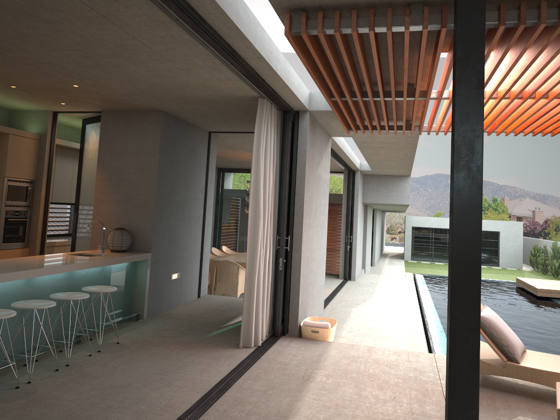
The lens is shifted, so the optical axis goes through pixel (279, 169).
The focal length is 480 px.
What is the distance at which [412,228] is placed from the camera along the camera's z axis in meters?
30.5

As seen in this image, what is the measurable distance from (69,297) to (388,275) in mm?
12574

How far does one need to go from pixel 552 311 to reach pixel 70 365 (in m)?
10.3

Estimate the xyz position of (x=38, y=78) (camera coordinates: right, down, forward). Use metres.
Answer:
(-2.77, -1.04, 5.54)

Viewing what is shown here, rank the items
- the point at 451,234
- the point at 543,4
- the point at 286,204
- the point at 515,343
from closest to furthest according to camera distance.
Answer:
the point at 451,234 → the point at 543,4 → the point at 515,343 → the point at 286,204

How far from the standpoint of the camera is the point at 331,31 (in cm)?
323

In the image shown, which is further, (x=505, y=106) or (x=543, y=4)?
(x=505, y=106)

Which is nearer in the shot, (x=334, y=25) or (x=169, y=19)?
(x=334, y=25)

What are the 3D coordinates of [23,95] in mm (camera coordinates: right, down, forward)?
(-3464, -993, 6533)

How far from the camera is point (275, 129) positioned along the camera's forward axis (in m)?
6.35

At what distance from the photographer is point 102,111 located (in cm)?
725

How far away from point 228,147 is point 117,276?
195 inches

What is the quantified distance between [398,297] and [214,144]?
6066 mm

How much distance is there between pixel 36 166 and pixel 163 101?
101 inches

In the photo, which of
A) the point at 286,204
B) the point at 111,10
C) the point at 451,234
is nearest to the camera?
the point at 451,234

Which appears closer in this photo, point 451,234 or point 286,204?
point 451,234

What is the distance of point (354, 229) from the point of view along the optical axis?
14302mm

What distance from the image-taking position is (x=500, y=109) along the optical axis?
5.13 m

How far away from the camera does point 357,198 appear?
1437cm

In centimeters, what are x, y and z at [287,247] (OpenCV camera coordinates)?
(10, 101, 623)

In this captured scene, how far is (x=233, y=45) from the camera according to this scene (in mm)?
4065

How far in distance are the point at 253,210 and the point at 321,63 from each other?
2.38m

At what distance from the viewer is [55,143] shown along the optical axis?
7.63 metres
